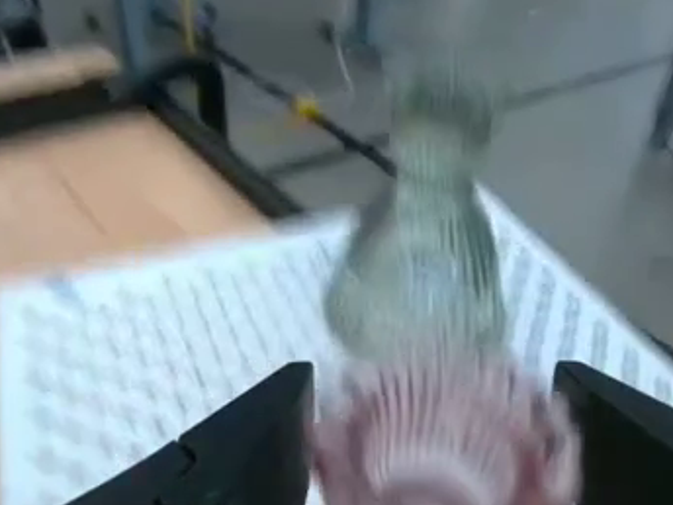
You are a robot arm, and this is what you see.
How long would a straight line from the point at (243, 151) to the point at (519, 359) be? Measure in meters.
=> The distance from the point at (243, 151) to the point at (519, 359) is 2.261 m.
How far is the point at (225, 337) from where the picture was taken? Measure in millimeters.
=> The camera sees the point at (225, 337) at a depth of 229 mm.
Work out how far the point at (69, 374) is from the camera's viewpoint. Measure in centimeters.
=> Measured from the camera, the point at (69, 374) is 21.2 cm away.
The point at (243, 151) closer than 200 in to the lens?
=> Yes
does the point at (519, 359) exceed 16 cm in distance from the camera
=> Yes
